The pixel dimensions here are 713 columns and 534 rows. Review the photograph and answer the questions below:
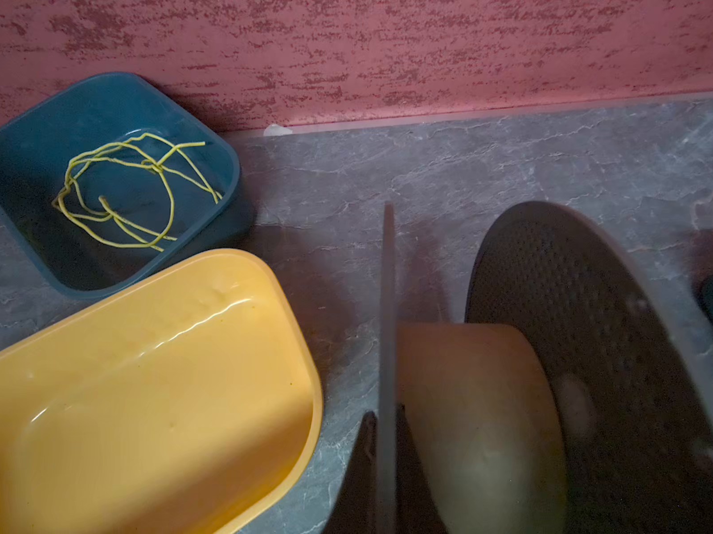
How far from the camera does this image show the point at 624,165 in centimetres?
31.2

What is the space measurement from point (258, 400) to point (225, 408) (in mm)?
26

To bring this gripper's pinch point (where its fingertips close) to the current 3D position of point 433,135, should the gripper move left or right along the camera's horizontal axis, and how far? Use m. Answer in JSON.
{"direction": "right", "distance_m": 0.088}

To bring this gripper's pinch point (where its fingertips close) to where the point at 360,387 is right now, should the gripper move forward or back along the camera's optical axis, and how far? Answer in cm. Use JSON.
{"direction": "forward", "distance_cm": 15.4}

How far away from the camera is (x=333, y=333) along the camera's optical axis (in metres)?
0.270

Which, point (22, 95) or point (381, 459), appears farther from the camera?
point (22, 95)

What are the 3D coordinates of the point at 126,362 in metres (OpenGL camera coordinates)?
(-0.192, -0.075, -0.270)

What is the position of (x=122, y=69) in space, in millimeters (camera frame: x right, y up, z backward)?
(-247, 198, -334)

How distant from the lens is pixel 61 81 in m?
0.346

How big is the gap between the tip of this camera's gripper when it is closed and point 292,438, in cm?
16.4

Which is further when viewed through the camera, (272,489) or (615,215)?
(615,215)

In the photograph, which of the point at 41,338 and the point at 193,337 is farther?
the point at 193,337

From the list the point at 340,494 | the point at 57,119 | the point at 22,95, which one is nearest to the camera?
the point at 340,494

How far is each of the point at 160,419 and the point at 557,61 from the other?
52.2cm

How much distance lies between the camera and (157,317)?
0.846 ft

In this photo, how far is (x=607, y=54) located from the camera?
0.324 metres

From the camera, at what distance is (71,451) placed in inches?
9.78

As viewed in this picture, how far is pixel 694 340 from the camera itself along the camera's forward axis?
23.7 centimetres

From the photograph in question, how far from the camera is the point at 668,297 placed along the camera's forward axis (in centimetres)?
25.2

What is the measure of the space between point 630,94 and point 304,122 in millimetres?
429

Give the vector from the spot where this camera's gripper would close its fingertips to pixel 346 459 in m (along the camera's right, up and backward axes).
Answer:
(-0.012, -0.087, -0.135)

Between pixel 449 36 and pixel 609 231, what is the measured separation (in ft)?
0.823

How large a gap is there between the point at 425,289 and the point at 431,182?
120 mm

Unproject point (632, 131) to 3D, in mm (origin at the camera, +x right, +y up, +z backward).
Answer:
(329, 151, -330)

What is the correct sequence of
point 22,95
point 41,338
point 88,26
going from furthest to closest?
point 22,95 > point 88,26 > point 41,338

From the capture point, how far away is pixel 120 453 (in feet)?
0.803

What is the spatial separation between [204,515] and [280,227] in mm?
225
